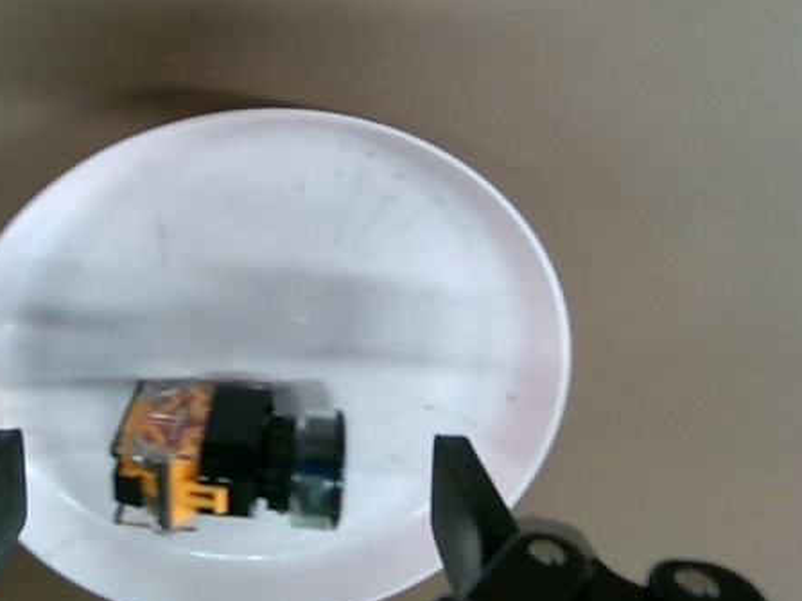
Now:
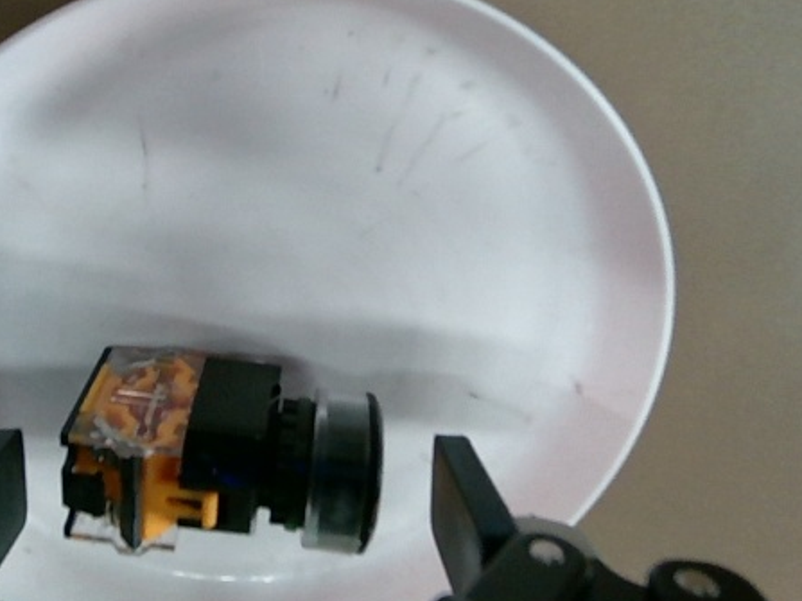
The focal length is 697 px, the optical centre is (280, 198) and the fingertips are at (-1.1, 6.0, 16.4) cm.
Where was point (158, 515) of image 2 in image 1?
[183, 506]
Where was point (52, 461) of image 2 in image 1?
[104, 468]
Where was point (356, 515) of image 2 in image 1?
[326, 501]
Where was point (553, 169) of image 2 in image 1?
[472, 233]
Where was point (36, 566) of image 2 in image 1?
[94, 550]
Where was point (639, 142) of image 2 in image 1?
[528, 220]
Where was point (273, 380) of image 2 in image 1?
[265, 402]
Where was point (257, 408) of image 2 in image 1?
[253, 424]
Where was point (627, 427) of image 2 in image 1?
[548, 427]
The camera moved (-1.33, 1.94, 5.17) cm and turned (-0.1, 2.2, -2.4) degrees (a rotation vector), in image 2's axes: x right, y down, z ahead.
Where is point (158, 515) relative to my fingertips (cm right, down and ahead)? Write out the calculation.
Match in image 1: (183, 506)
Lens distortion: small
Without the rotation = (183, 506) rotated by (0.1, -2.2, 2.4) degrees = (143, 502)
Parallax in x = 143 − 158 = -15 px
Pixels from centre = 143 − 280 = -137 px
Depth = (focal length × move right − pixels from centre × move ahead) ÷ parallax = (697 × (-1.33) − (-137) × 5.17) ÷ (-15) = (-927.01 − (-708.29)) ÷ (-15) = -218.72 ÷ (-15) = 14.6 cm
Right of the camera = (x − centre x) × depth ÷ focal length = (158 − 280) × 14.6 ÷ 697 = -2.6 cm
Down from the camera = (y − centre y) × depth ÷ focal length = (515 − 198) × 14.6 ÷ 697 = 6.6 cm
From the fingertips = (right, down, depth) − fingertips = (-2.6, 6.6, 14.6) − (-1.1, 6.0, 16.4) = (-1.5, 0.6, -1.8) cm
Between the fingers? yes
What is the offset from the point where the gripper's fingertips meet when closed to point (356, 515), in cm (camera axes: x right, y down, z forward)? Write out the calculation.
Match in image 1: (326, 501)
Lens distortion: small
Without the rotation = (326, 501) rotated by (0.1, -2.2, 2.4) degrees = (286, 500)
Parallax in x = 286 − 356 = -70 px
Pixels from centre = 286 − 280 = 6 px
Depth = (focal length × move right − pixels from centre × move ahead) ÷ parallax = (697 × (-1.33) − 6 × 5.17) ÷ (-70) = (-927.01 − 31.02) ÷ (-70) = -958.03 ÷ (-70) = 13.7 cm
Right of the camera = (x − centre x) × depth ÷ focal length = (356 − 280) × 13.7 ÷ 697 = 1.5 cm
Down from the camera = (y − centre y) × depth ÷ focal length = (515 − 198) × 13.7 ÷ 697 = 6.2 cm
From the fingertips = (right, down, depth) − fingertips = (1.5, 6.2, 13.7) − (-1.1, 6.0, 16.4) = (2.6, 0.2, -2.7) cm
Between the fingers? maybe
